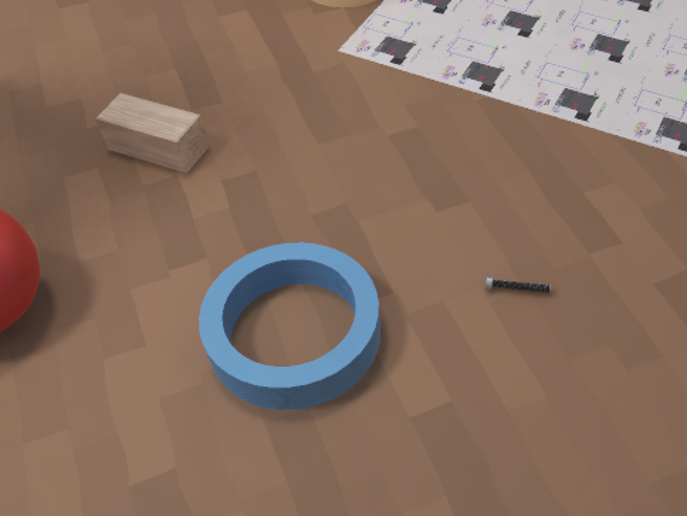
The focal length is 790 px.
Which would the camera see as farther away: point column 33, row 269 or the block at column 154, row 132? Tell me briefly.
Looks like the block at column 154, row 132.
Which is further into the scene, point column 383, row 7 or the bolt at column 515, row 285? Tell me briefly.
Point column 383, row 7, by depth.
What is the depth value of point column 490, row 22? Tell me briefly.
65.8 centimetres, roughly.
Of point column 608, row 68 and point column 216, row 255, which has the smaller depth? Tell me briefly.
Point column 216, row 255, it seems.
